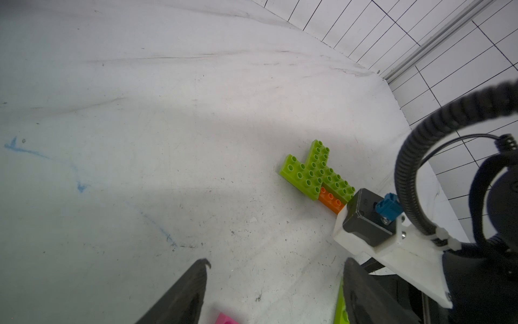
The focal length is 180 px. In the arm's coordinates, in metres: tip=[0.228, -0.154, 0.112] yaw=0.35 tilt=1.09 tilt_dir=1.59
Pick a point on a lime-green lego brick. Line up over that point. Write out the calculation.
Lime-green lego brick: at (301, 176)
Spot straight below the gripper: (211, 269)
Offset right in the image: about 0.099 m
Offset up in the image: about 0.101 m
Image right, in the arm's axes = (cos(yaw), sin(yaw)) = (cos(0.35), sin(0.35)) = (0.939, 0.343)
Image up, in the arm's axes = (-sin(yaw), cos(yaw)) = (-0.343, 0.939)
Move = offset right * image right + offset up * image up = 0.099 * (0.939, 0.343) + 0.101 * (-0.343, 0.939) = (0.058, 0.129) m
Goal = tip + move = (0.228, -0.154) + (0.058, 0.129) = (0.286, -0.025) m
Distance to move = sqrt(0.058^2 + 0.129^2) = 0.141 m
Lined up before the move (within 0.02 m)? 0.141 >= 0.02, so no
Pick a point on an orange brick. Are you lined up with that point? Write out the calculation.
Orange brick: at (333, 203)
Spot straight below the gripper: (211, 269)
Offset right in the image: about 0.168 m
Offset up in the image: about 0.082 m
Image right, in the arm's axes = (cos(yaw), sin(yaw)) = (cos(0.35), sin(0.35)) = (0.939, 0.343)
Image up, in the arm's axes = (-sin(yaw), cos(yaw)) = (-0.343, 0.939)
Move = offset right * image right + offset up * image up = 0.168 * (0.939, 0.343) + 0.082 * (-0.343, 0.939) = (0.130, 0.135) m
Goal = tip + move = (0.228, -0.154) + (0.130, 0.135) = (0.358, -0.019) m
Distance to move = sqrt(0.130^2 + 0.135^2) = 0.187 m
Lined up (within 0.02 m)? 0.187 >= 0.02, so no
